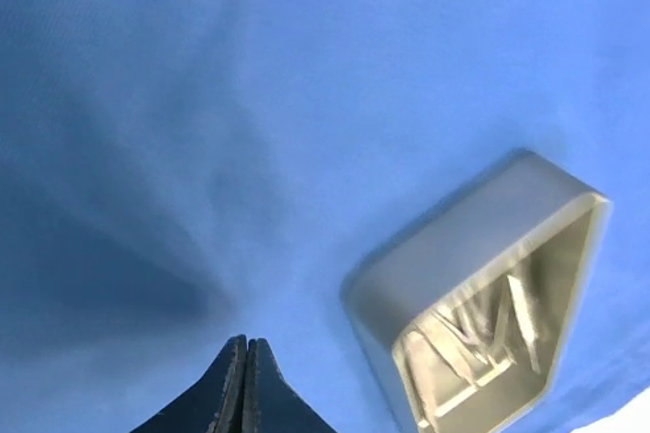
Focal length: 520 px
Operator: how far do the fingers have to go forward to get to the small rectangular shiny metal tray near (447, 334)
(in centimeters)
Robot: 5.7 centimeters.
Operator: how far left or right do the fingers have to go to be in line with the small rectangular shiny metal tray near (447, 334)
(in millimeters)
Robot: For the small rectangular shiny metal tray near (447, 334): 88 millimeters to the right.
